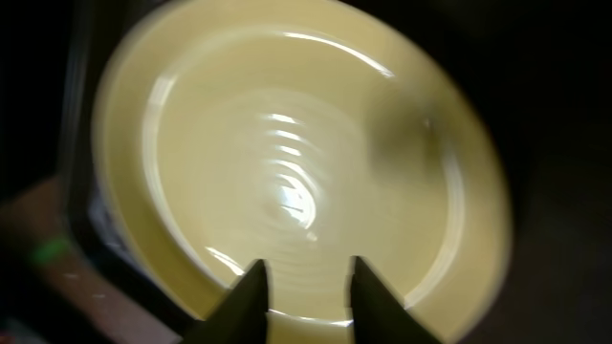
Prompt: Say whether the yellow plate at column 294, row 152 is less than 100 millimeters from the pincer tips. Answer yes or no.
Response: yes

